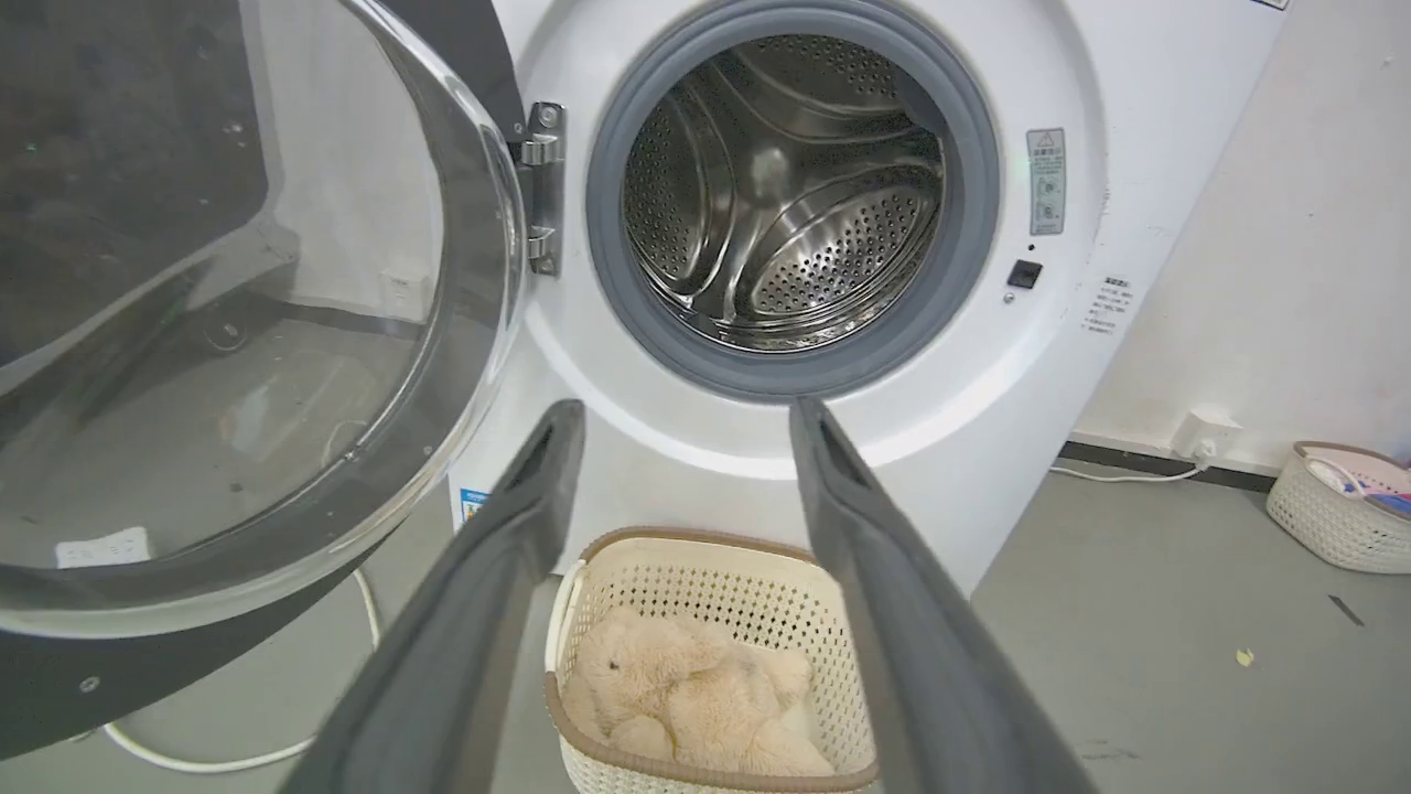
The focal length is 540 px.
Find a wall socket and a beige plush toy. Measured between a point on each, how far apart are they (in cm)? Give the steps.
Wall socket: at (1207, 431), depth: about 102.4 cm
Beige plush toy: at (688, 696), depth: about 47.2 cm
Difference across the image: about 103.0 cm
Depth difference = 102.4 - 47.2 = 55.2 cm
Straight-line distance = sqrt(difference across the image^2 + depth difference^2) = sqrt(103.0^2 + 55.2^2) = 116.9 cm
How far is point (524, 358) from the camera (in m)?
0.50
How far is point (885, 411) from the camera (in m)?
0.52
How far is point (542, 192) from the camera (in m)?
0.45
